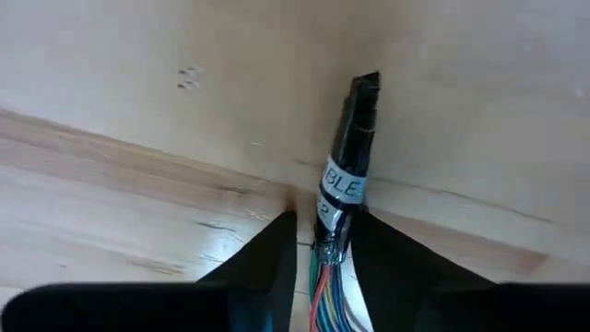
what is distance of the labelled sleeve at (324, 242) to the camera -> about 100 millimetres
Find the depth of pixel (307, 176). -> about 90 millimetres
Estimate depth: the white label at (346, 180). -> about 88 millimetres
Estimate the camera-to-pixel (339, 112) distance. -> about 80 millimetres
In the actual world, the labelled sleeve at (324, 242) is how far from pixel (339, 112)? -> about 44 millimetres
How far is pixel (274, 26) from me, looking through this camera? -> about 69 millimetres
